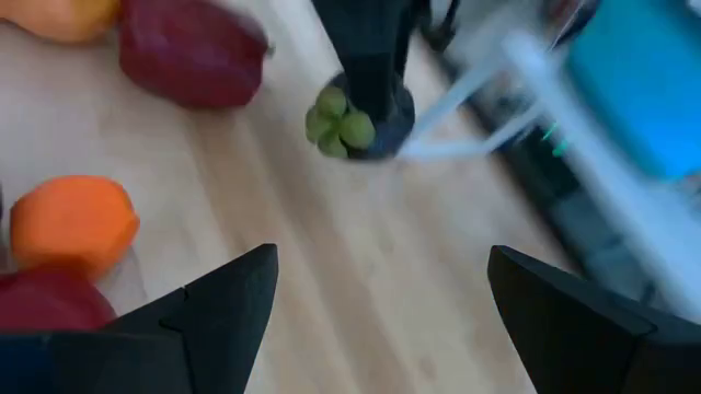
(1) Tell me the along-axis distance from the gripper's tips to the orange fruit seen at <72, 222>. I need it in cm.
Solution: 2.5
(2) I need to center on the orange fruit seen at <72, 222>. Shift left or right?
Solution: left
